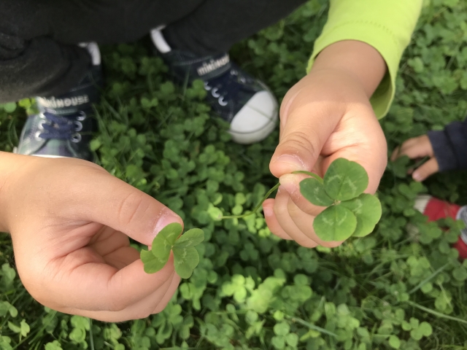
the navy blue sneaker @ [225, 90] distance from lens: 0.481m
